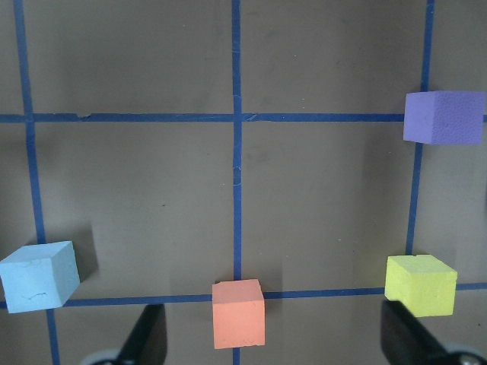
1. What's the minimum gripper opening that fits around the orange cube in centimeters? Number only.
6.1
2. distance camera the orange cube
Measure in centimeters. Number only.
41.8
